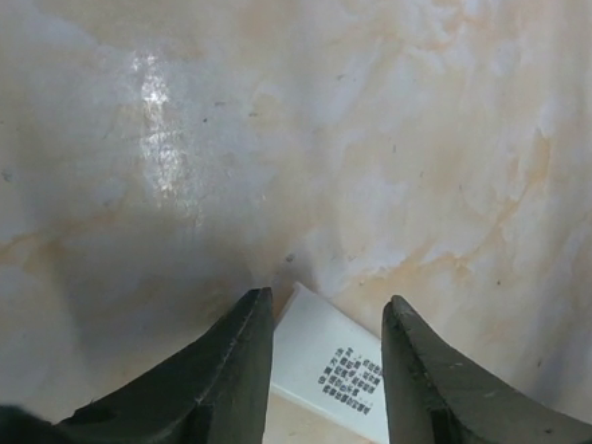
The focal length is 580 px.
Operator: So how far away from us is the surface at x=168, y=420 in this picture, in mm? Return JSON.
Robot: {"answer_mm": 71}
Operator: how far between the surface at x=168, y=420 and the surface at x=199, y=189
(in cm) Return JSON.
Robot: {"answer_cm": 7.3}
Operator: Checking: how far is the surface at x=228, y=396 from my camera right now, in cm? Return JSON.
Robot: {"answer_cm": 8.5}
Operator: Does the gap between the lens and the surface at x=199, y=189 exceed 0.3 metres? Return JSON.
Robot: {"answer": false}
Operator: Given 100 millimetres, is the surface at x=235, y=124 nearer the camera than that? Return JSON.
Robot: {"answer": false}
